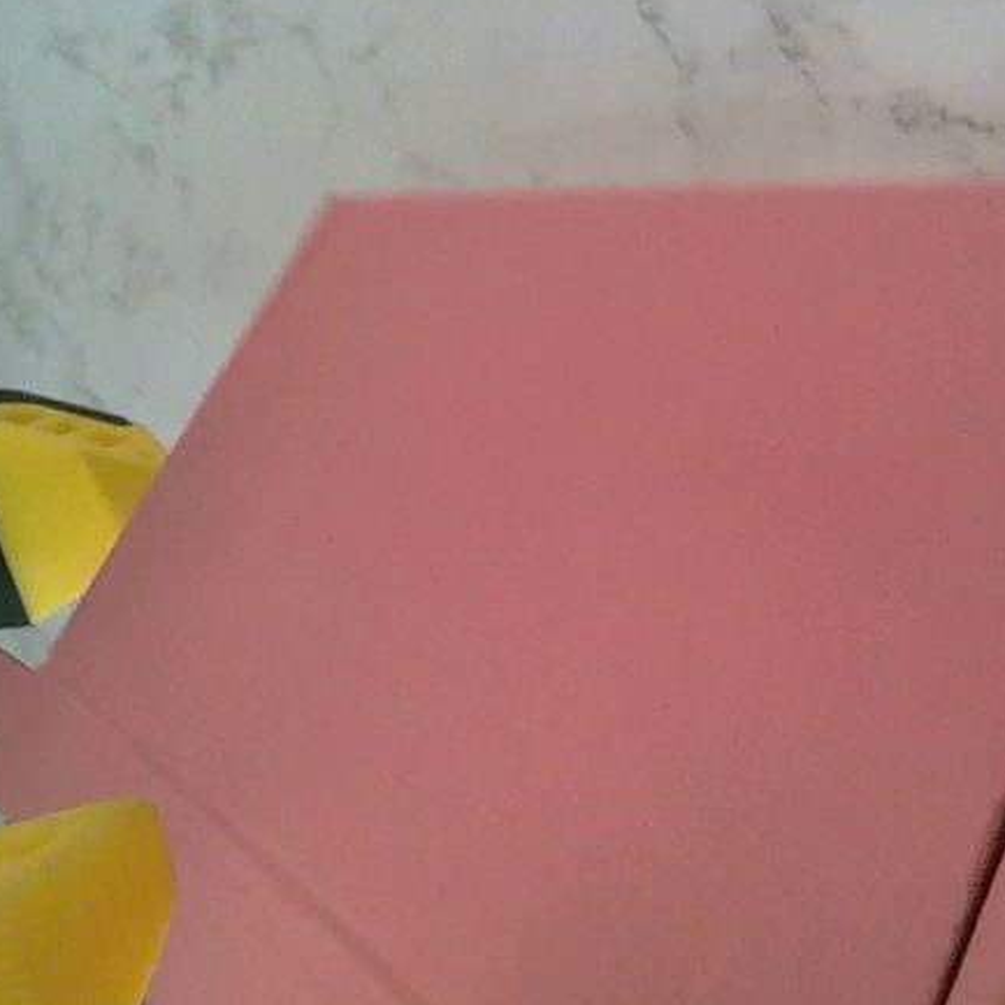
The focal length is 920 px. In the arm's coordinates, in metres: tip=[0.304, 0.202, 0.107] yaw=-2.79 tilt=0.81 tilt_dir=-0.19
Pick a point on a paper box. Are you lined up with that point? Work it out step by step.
Paper box: at (623, 630)
Where the gripper would land, going straight down: (643, 841)
Error right in the picture ≈ -0.012 m
Error up in the picture ≈ 0.019 m
Picture right, in the arm's axes = (cos(yaw), sin(yaw)) = (cos(-2.79), sin(-2.79)) = (-0.939, -0.344)
Picture up, in the arm's axes = (-sin(yaw), cos(yaw)) = (0.344, -0.939)
Move = error right × picture right + error up × picture up = -0.012 × (-0.939, -0.344) + 0.019 × (0.344, -0.939) = (0.018, -0.014) m
Target = tip + move = (0.304, 0.202) + (0.018, -0.014) = (0.322, 0.188) m
Distance to move = √(0.018² + (-0.014)²) = 0.023 m
Lined up (within 0.02 m)? 0.023 ≥ 0.02, so no
